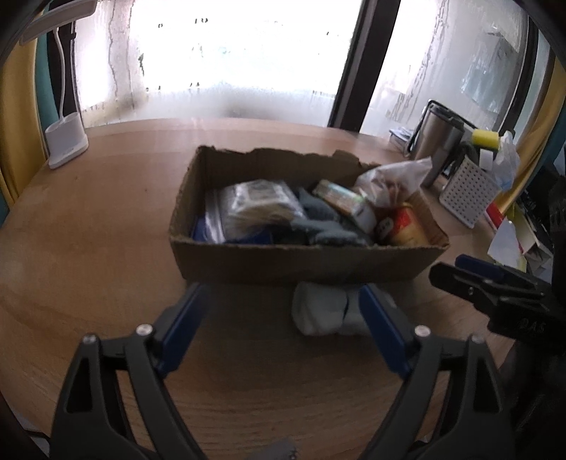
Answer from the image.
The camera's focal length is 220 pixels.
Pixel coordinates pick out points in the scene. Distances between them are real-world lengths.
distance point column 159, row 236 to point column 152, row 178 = 11 centimeters
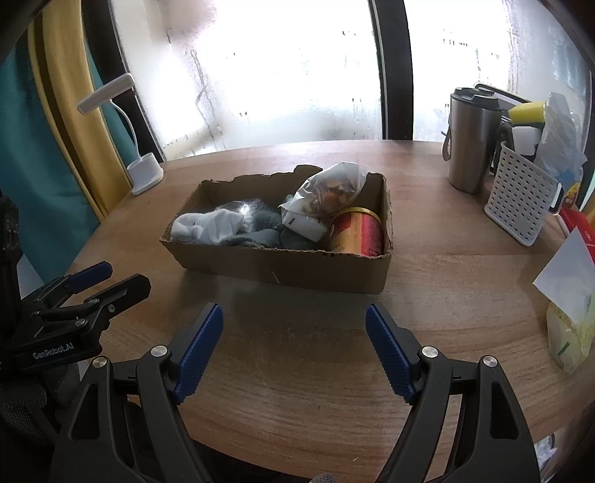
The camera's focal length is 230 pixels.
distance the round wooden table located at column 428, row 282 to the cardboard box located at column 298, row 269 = 14 centimeters
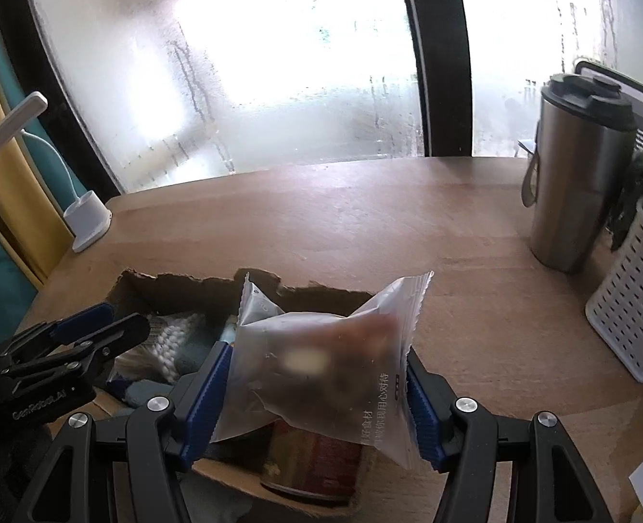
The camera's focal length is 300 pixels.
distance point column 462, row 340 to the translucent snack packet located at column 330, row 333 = 16 centimeters
